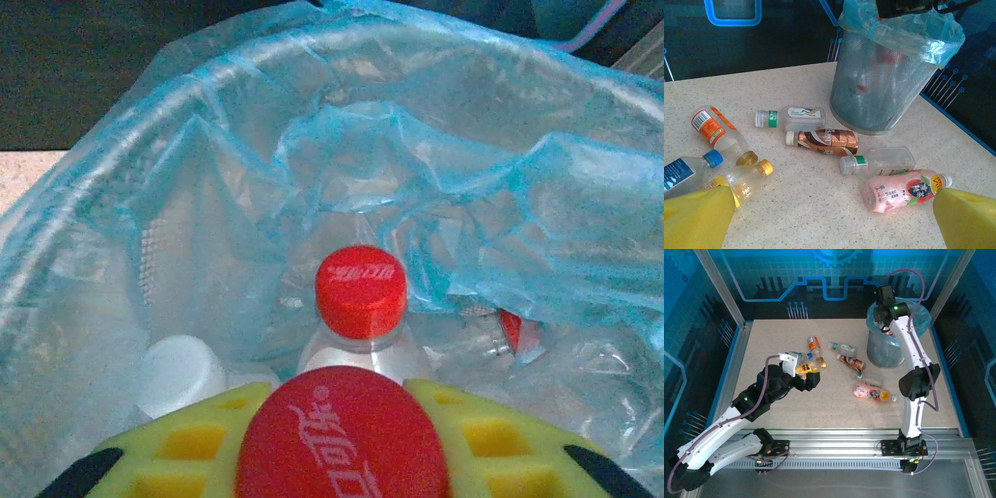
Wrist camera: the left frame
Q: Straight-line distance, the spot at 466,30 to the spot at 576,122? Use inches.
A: Best guess: 2.1 inches.
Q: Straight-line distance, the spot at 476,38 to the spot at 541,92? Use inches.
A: Best guess: 1.2 inches.
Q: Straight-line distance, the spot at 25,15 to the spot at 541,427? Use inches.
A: Best guess: 14.3 inches.
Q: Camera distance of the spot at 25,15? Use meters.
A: Depth: 0.267 meters.
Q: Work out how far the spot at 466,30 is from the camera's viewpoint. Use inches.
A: It's about 5.4 inches away.
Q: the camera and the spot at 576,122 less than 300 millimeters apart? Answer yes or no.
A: yes
